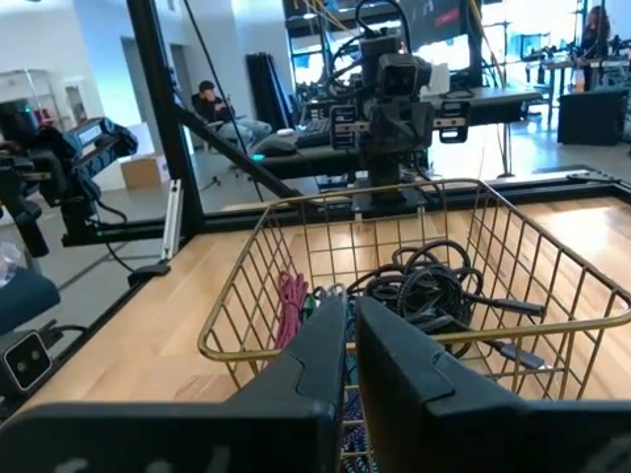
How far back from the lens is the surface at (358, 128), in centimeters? About 56.7 cm
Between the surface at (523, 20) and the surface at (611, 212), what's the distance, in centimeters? About 504.5 cm
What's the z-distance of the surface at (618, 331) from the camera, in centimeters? About 38.5 cm
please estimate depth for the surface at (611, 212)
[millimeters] About 631 mm
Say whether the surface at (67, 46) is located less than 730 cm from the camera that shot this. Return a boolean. True
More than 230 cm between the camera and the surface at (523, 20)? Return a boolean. True
